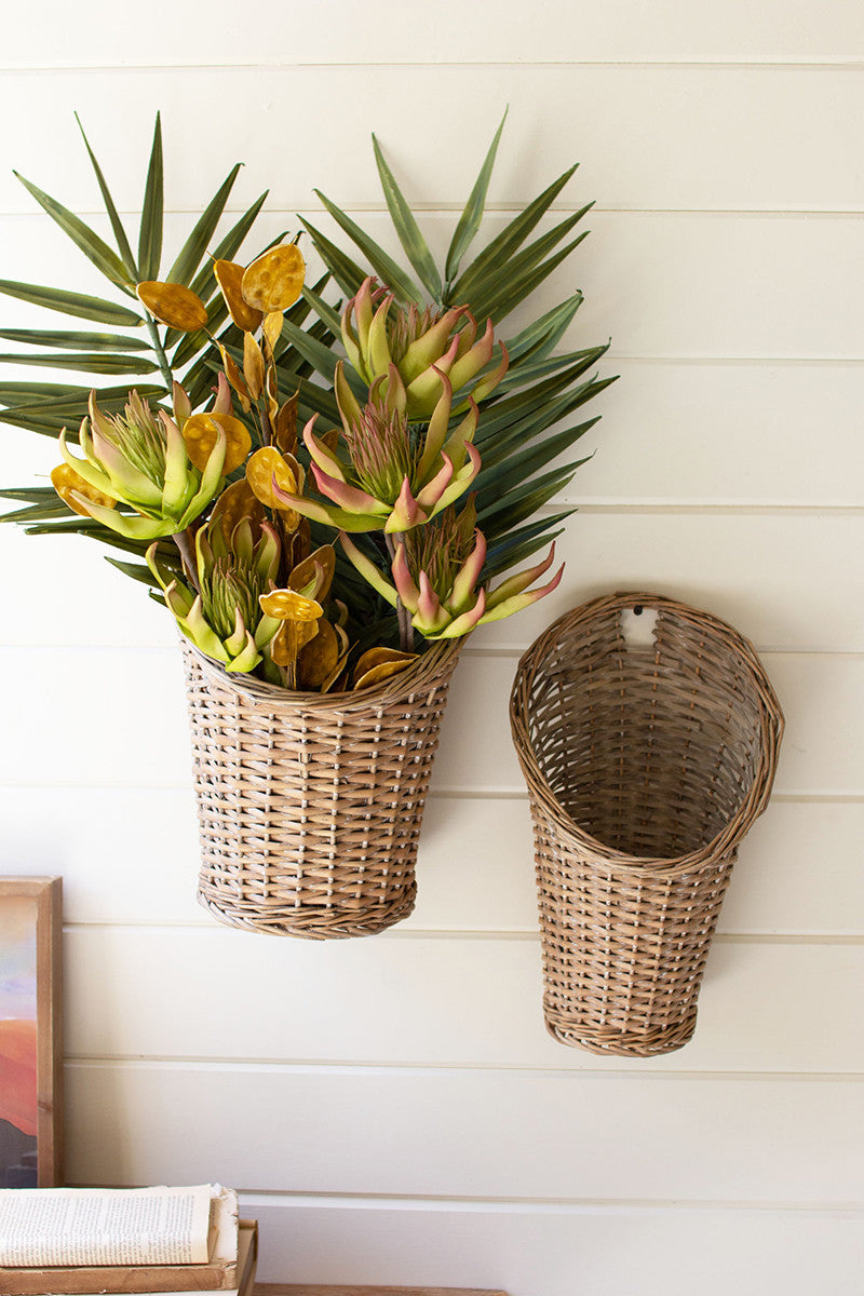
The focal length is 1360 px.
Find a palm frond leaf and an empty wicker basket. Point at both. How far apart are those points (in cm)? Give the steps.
Palm frond leaf: at (151, 212), depth ~ 119.4 cm
Empty wicker basket: at (638, 808), depth ~ 131.6 cm
Gap across the image ~ 70.1 cm
Depth gap = 131.6 - 119.4 = 12.2 cm
Distance = sqrt(gap across the image**2 + depth gap**2) = sqrt(70.1**2 + 12.2**2) = 71.2 cm
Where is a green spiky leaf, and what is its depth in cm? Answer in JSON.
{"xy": [472, 212], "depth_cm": 121.2}
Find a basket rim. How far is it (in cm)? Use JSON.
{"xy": [755, 785], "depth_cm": 119.7}
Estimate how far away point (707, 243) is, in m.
1.273
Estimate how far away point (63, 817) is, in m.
1.356
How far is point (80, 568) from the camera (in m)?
1.331
